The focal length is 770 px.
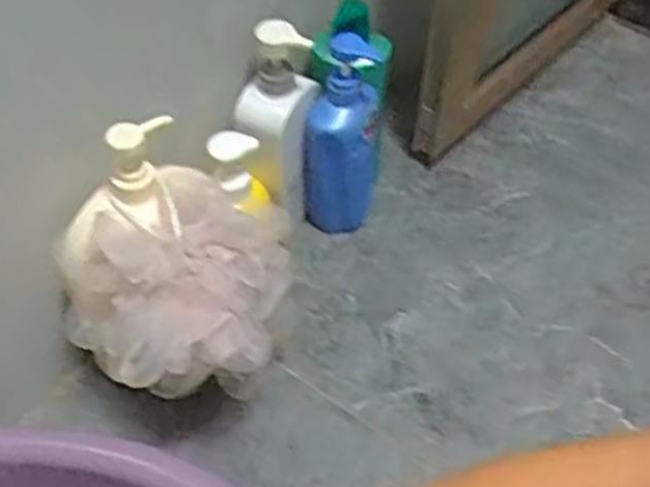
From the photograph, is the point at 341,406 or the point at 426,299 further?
the point at 426,299

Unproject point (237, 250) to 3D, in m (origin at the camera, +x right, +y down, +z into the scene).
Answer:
(-0.071, 0.006, 0.634)

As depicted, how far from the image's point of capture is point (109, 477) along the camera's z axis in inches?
20.59

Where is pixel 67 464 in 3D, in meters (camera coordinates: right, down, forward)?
(-0.172, 0.149, 0.526)

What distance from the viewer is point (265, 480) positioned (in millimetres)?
725

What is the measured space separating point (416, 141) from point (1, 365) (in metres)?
0.560

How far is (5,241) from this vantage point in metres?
0.742

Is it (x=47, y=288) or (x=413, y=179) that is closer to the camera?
(x=47, y=288)

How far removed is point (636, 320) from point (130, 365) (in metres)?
0.548

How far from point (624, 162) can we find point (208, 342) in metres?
0.684

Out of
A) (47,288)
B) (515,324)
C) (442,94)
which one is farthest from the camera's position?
(442,94)

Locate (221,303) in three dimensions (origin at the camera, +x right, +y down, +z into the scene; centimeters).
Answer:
(-7.9, 4.6, 59.6)

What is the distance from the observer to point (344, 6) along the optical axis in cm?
83.0

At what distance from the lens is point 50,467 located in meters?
0.527

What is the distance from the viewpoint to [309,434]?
0.757 meters

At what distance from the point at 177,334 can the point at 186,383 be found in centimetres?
5.4

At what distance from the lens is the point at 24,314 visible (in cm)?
75.8

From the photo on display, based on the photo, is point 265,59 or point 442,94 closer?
point 265,59

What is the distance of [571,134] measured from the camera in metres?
1.062

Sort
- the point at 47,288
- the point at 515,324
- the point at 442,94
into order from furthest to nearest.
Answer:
the point at 442,94
the point at 515,324
the point at 47,288

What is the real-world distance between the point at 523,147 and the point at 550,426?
394 mm

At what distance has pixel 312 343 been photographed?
0.817 meters

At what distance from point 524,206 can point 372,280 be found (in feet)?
0.754
